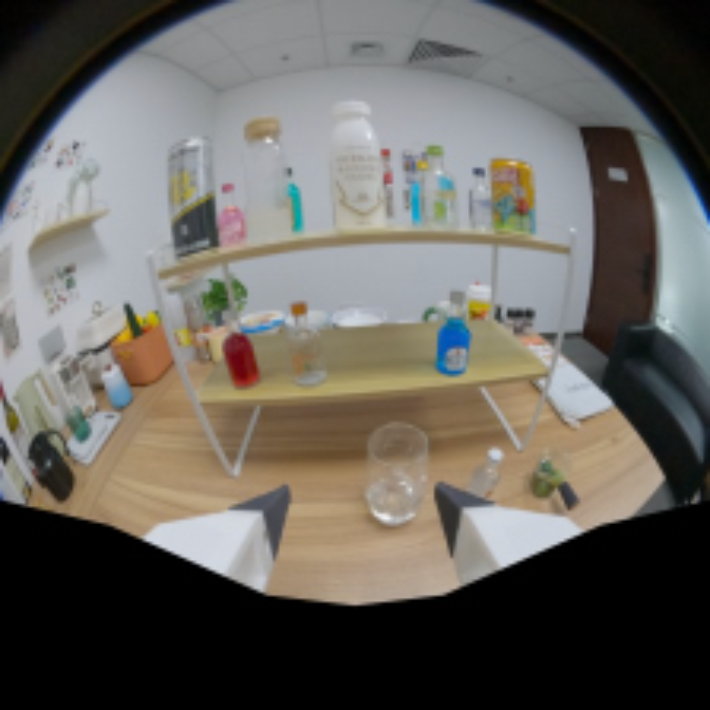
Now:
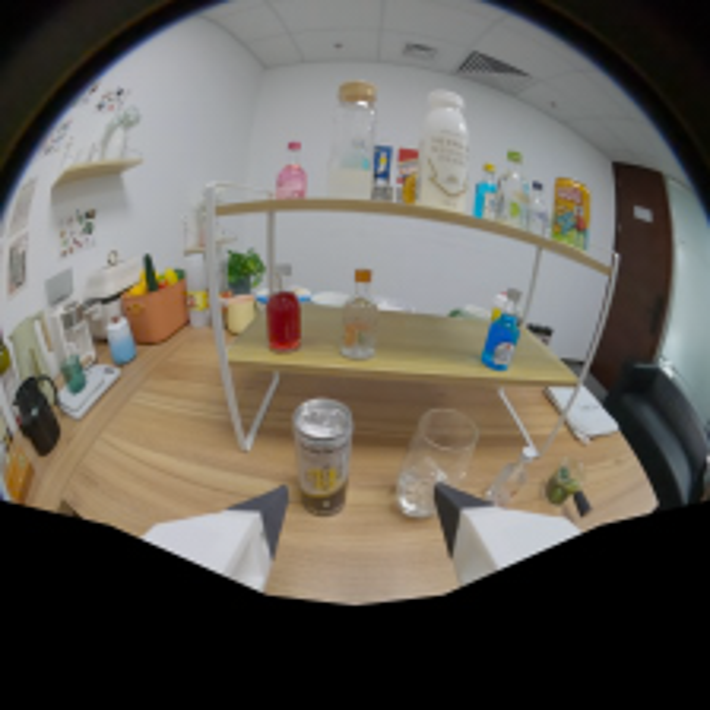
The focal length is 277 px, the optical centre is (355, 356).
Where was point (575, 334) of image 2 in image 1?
[568, 306]
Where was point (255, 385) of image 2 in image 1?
[240, 413]
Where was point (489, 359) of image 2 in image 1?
[443, 366]
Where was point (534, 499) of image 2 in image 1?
[517, 494]
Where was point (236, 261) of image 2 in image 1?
[217, 289]
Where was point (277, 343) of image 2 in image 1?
[239, 381]
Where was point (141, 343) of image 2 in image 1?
[136, 385]
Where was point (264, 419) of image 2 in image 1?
[250, 446]
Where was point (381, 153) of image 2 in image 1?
hidden
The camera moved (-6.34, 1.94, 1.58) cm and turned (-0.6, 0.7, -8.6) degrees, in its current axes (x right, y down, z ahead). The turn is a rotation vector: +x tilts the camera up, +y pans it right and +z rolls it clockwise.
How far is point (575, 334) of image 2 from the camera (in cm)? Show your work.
In image 1: (568, 306)
Lens distortion: too large to triangulate
Depth ≈ 219.9 cm
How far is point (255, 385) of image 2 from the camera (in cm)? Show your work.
In image 1: (240, 413)
Lens distortion: too large to triangulate
Depth ≈ 51.8 cm
